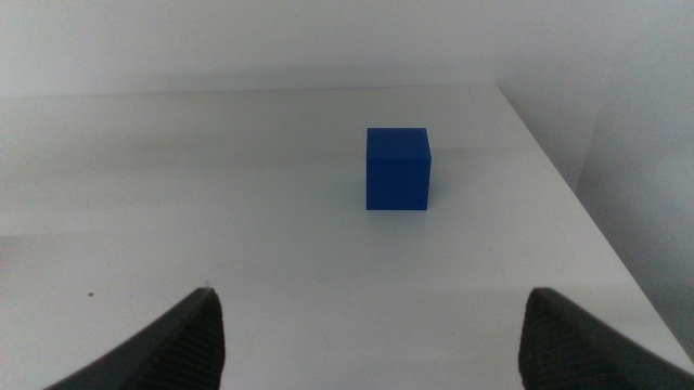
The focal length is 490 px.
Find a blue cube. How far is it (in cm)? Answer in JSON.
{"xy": [398, 168], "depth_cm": 36.8}
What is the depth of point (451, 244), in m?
0.357
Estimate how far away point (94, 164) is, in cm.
46.8
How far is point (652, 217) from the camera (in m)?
0.528
